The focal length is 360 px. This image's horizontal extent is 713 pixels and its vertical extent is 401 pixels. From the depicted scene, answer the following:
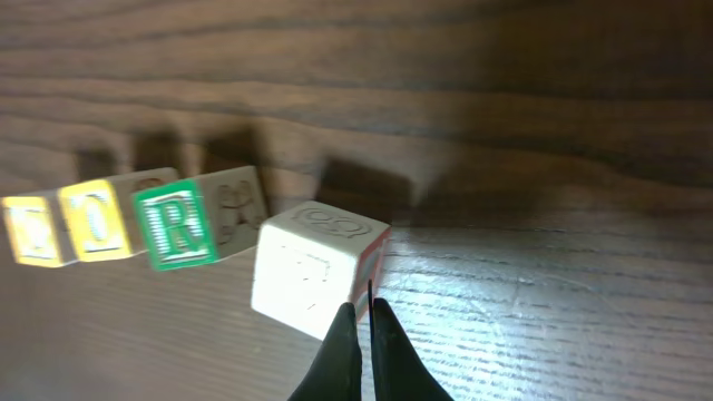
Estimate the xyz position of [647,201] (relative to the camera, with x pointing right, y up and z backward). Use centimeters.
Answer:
(7.6, -0.1, -9.2)

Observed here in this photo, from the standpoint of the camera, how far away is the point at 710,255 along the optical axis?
89 mm

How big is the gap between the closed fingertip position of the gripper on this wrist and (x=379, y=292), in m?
0.034

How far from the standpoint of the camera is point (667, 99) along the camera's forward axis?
0.087 m

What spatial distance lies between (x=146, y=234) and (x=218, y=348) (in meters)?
0.071

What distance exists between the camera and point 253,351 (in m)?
0.156

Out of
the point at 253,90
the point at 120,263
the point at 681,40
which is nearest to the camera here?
the point at 681,40

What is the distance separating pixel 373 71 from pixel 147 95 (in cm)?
10.0

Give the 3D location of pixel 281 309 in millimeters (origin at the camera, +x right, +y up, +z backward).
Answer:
(-21, -32, -106)

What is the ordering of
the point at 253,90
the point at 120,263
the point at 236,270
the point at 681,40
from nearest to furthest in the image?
the point at 681,40 < the point at 253,90 < the point at 236,270 < the point at 120,263

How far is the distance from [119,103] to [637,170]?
19.0 centimetres

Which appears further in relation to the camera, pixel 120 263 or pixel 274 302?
pixel 120 263

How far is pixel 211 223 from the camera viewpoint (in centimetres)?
11.2

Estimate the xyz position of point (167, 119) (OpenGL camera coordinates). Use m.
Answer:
(-0.077, 0.033, -0.149)

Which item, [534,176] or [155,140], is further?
[155,140]

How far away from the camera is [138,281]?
0.579ft

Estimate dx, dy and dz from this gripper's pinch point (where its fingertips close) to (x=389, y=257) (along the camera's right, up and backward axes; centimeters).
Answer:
(1.3, 1.5, -2.8)

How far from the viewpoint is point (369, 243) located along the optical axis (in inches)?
4.04

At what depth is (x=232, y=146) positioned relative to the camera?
0.455 ft

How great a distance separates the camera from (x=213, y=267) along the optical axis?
155 mm

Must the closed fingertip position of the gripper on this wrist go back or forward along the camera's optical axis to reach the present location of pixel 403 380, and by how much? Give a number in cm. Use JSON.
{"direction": "back", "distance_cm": 3.7}

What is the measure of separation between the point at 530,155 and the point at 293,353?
116mm

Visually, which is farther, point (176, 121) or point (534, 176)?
point (176, 121)

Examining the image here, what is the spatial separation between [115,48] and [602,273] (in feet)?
0.646

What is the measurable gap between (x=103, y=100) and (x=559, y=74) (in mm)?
180

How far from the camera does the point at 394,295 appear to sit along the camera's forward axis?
0.125 metres

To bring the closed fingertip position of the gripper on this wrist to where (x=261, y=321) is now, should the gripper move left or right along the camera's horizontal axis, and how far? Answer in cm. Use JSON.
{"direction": "left", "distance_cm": 3.8}
